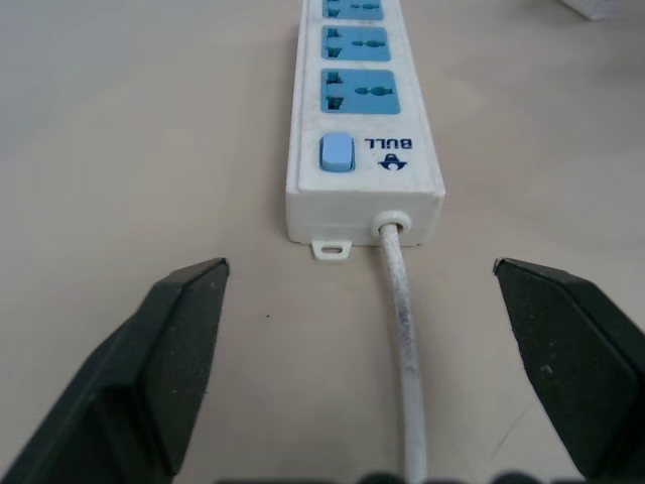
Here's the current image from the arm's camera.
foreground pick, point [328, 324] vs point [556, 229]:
point [328, 324]
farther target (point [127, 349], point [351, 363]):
point [351, 363]
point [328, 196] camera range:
12.7 cm
